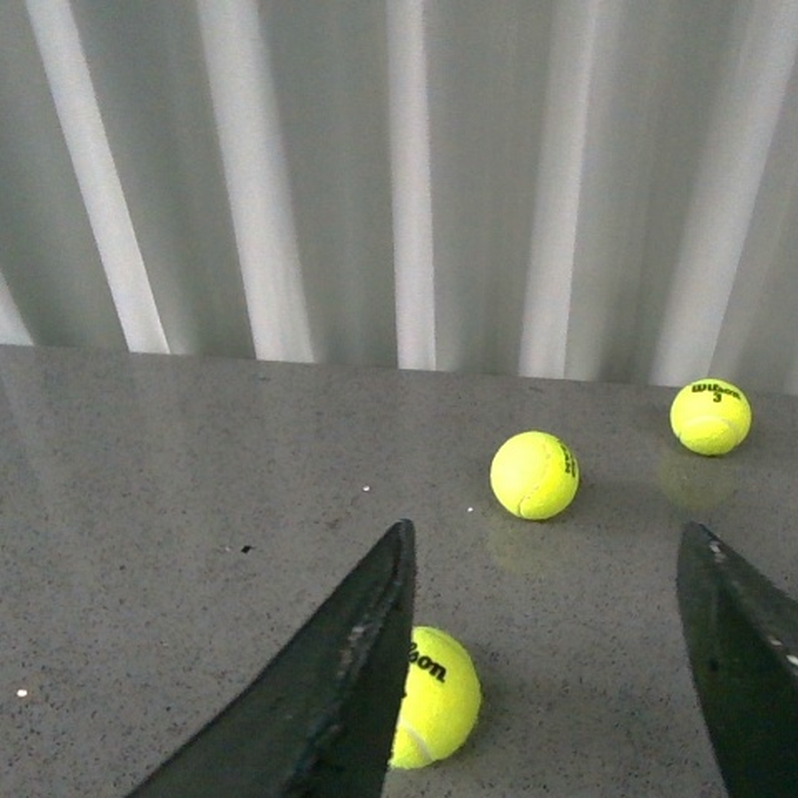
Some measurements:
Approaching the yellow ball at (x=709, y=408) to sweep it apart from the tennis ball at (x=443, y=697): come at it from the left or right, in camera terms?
left
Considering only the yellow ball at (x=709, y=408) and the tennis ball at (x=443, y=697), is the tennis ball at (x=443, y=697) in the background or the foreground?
the foreground
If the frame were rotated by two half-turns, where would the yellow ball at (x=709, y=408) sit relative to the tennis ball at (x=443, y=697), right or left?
right
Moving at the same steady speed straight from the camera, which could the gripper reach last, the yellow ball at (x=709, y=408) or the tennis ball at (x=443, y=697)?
the yellow ball
